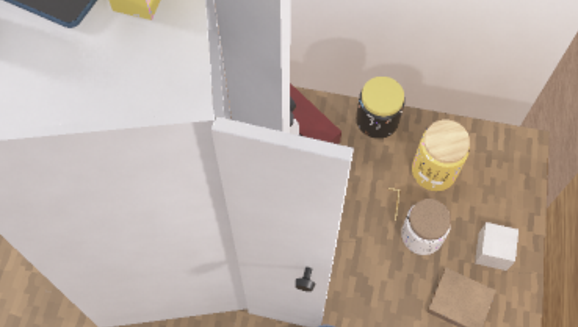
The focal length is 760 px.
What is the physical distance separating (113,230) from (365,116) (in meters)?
0.639

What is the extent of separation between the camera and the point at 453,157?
1321mm

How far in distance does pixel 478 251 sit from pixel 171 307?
55.1 cm

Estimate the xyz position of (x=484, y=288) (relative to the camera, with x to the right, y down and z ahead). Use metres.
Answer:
(0.352, 0.225, 1.347)

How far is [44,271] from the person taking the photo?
103.1 centimetres

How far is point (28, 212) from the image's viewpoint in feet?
2.755

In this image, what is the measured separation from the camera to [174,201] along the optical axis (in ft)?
2.818

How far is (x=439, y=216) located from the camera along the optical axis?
1.329 metres

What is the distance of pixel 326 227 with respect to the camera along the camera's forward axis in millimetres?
851

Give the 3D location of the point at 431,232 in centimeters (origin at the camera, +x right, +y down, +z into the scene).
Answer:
(25.0, 12.1, 131.8)

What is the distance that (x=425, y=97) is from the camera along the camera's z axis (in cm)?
180.2

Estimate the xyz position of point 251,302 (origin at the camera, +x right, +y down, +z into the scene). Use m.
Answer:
(-0.059, 0.229, 1.279)

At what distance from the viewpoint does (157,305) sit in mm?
1266

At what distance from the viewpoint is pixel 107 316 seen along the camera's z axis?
4.227 feet
